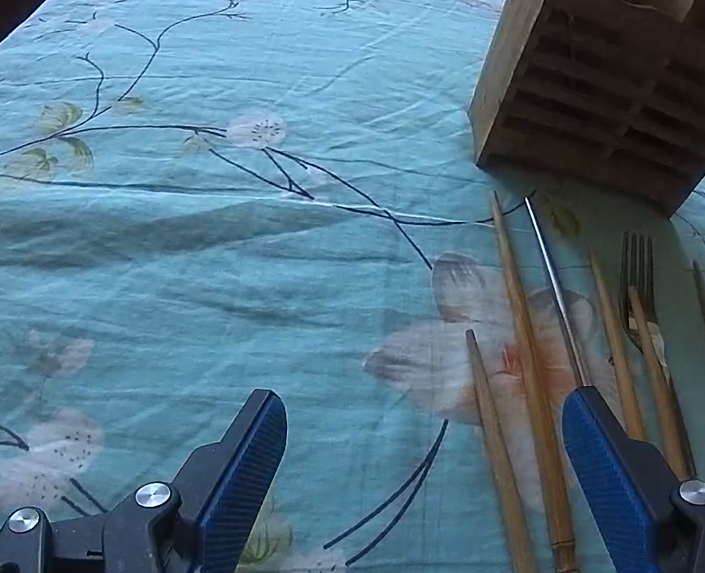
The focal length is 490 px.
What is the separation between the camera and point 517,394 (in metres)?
0.171

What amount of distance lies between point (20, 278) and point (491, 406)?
7.25 inches

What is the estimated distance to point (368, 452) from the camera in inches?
5.89

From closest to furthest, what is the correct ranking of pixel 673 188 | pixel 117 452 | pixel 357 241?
1. pixel 117 452
2. pixel 357 241
3. pixel 673 188

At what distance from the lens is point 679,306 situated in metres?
0.215

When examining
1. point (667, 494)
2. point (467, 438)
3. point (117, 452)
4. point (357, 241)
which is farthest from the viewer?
point (357, 241)

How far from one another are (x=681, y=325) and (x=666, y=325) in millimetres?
12

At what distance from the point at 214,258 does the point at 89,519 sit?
122 mm

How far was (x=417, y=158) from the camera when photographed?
0.799 feet

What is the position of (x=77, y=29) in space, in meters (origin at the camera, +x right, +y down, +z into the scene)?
(-0.204, -0.176, 0.275)

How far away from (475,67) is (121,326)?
29.2 cm

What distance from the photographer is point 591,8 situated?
0.570 feet

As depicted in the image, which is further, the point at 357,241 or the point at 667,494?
the point at 357,241

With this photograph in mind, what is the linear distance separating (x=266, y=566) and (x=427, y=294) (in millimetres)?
117

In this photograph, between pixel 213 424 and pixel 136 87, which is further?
pixel 136 87

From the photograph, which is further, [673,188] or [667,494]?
[673,188]

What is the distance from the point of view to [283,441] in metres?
0.114

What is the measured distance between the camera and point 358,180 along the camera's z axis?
224 millimetres

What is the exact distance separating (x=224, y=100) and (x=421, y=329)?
0.163m

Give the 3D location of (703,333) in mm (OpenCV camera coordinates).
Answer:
(180, 27, 206)

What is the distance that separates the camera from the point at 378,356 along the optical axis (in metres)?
0.172

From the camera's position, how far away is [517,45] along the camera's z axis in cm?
20.5

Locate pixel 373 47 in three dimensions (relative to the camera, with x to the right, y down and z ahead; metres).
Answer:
(0.011, -0.165, 0.312)
